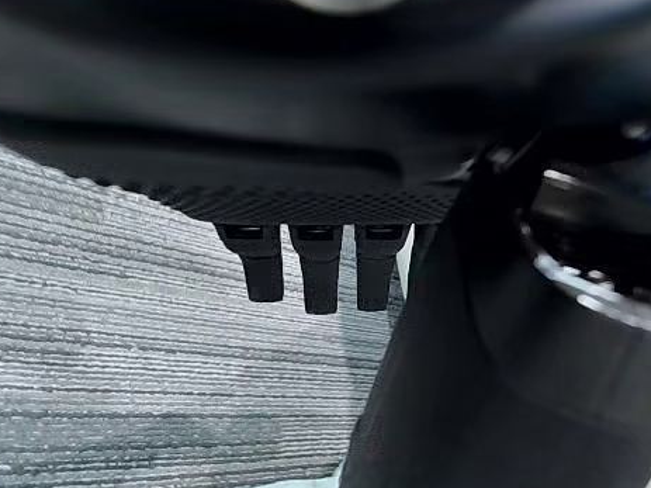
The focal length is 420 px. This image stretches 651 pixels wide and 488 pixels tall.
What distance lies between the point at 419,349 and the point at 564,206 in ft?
0.108

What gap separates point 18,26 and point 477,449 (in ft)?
0.274

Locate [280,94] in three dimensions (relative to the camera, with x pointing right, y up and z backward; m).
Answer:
(-0.006, 0.019, -0.057)

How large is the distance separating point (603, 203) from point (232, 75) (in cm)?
5.3

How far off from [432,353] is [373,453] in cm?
2.9

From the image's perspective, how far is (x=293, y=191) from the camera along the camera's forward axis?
0.266ft

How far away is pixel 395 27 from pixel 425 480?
70 millimetres

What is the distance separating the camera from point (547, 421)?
58mm

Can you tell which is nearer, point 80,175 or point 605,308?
point 605,308

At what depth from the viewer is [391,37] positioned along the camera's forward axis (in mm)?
53

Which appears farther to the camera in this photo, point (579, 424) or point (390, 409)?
point (390, 409)

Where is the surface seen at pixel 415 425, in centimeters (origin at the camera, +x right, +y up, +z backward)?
(1.6, -3.2, -7.3)

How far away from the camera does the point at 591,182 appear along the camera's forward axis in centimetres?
5.8

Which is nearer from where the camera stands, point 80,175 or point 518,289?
point 518,289

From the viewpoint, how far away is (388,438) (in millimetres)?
79

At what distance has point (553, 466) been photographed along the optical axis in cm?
6.0

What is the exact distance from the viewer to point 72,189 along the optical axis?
1.145ft

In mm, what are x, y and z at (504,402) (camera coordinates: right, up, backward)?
(27, -24, -61)

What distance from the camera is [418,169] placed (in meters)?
0.070

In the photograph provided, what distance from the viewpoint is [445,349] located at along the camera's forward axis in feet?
0.220

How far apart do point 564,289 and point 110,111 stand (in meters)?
0.065
